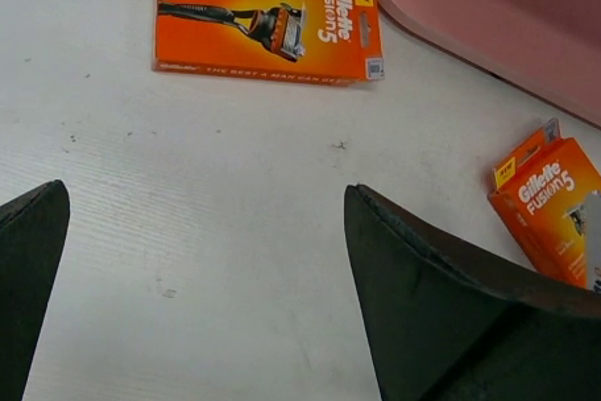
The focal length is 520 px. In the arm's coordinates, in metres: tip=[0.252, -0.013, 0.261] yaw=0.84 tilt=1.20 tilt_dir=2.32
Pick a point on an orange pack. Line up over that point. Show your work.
Orange pack: at (235, 17)
Going straight down, the gripper lands at: (137, 253)
Gap right in the picture ≈ 0.065 m
Gap up in the picture ≈ 0.188 m
Picture right, in the arm's axes = (cos(yaw), sin(yaw)) = (cos(0.84), sin(0.84)) = (0.667, 0.745)
Picture up, in the arm's axes = (-sin(yaw), cos(yaw)) = (-0.745, 0.667)
Move = gap right · picture right + gap up · picture up = 0.065 · (0.667, 0.745) + 0.188 · (-0.745, 0.667) = (-0.097, 0.174) m
New position = tip + move = (0.252, -0.013) + (-0.097, 0.174) = (0.155, 0.161) m
Distance to move = √((-0.097)² + 0.174²) = 0.199 m
Already lined up (within 0.02 m)? 0.199 ≥ 0.02, so no
